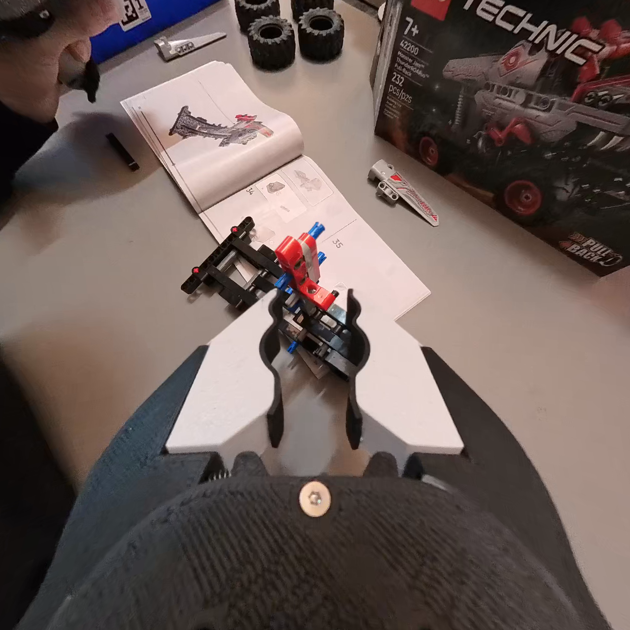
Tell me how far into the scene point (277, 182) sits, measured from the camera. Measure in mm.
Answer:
263
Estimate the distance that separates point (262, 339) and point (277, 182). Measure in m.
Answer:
0.220
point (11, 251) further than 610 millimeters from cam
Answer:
no
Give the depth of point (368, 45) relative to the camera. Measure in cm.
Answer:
33.7
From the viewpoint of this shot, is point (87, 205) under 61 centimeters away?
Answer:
yes
